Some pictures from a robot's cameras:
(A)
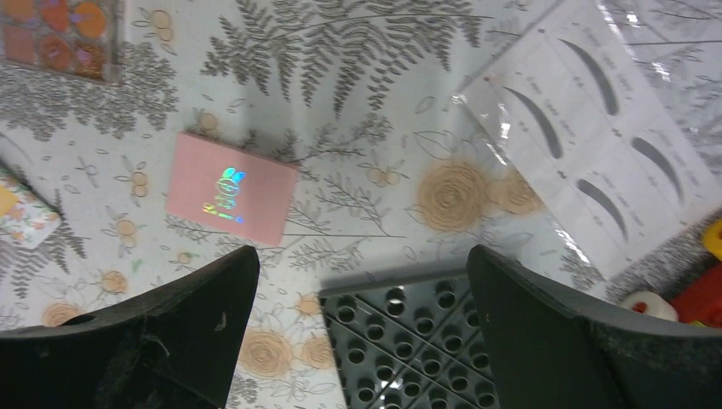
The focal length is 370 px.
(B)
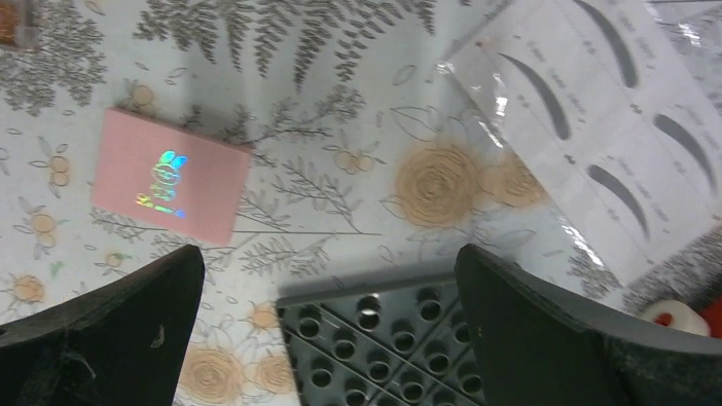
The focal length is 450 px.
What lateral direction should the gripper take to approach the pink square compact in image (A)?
Left.

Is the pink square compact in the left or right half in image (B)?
Left.

